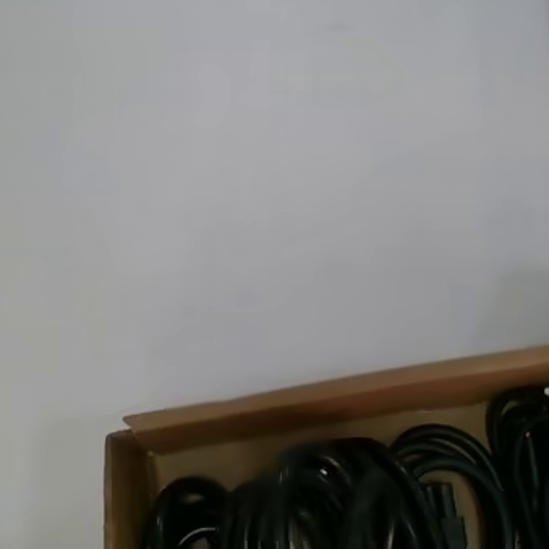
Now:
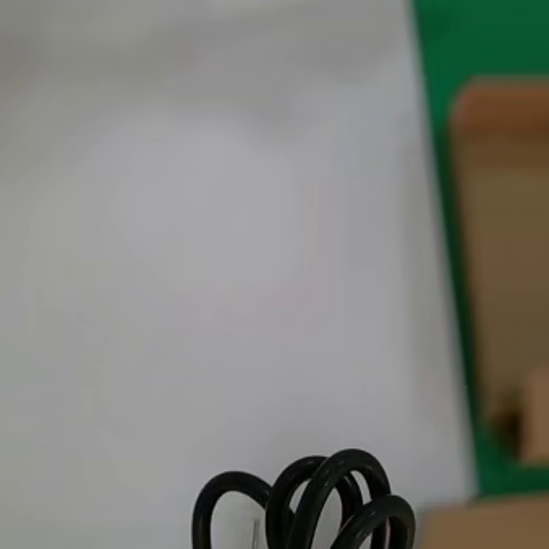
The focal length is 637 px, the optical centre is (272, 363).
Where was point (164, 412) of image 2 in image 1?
[251, 165]
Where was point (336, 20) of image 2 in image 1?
out of view
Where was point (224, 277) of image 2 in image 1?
[314, 6]
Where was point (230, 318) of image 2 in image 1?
[326, 53]
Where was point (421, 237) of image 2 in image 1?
out of view
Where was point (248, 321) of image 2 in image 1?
[349, 56]
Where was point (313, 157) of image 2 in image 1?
out of view
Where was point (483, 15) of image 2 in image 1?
out of view
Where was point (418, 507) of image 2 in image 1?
out of view
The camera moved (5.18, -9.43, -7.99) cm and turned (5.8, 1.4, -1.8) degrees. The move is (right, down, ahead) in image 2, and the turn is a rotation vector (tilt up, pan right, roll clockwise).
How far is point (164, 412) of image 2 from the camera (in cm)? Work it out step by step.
Match in image 1: (251, 165)
Lens distortion: small
With the camera's turn undone = (251, 165) rotated by (-5.8, -1.4, 1.8) degrees = (241, 233)
Shift in y = 233 - 412 = -179 px
Pixels from centre = 233 - 363 = -130 px
Depth = (focal length * move down - pixels from centre * move ahead) / shift = (637 * (-9.43) - (-130) * (-7.99)) / (-179) = (-6006.91 - 1038.7) / (-179) = -7045.61 / (-179) = 39.4 cm
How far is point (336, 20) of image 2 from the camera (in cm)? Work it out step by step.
Match in image 1: out of view, so can't triangulate
Estimated depth ~ 51.9 cm
